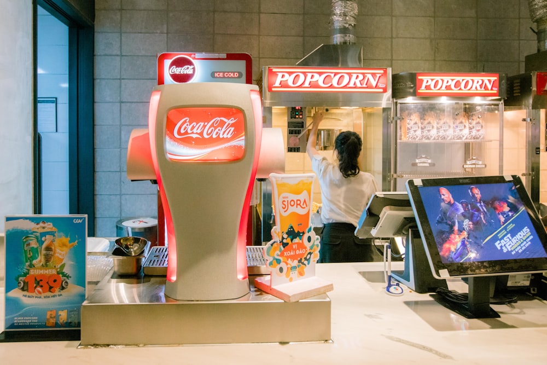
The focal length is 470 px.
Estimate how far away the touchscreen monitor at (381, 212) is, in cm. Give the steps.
Endpoints: (357, 223), (415, 223)
True size ≈ 20.7 cm
Size in pixels = 415 − 357 = 58 px
Depth = focal length × true size ÷ size in pixels = 470 × 20.7 ÷ 58 = 167.7 cm
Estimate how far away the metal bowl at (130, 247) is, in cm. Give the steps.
Endpoints: (115, 244), (149, 246)
True size ≈ 10.8 cm
Size in pixels = √((149 − 115)² + (246 − 244)²) = 34 px
Depth = focal length × true size ÷ size in pixels = 470 × 10.8 ÷ 34 = 149.3 cm
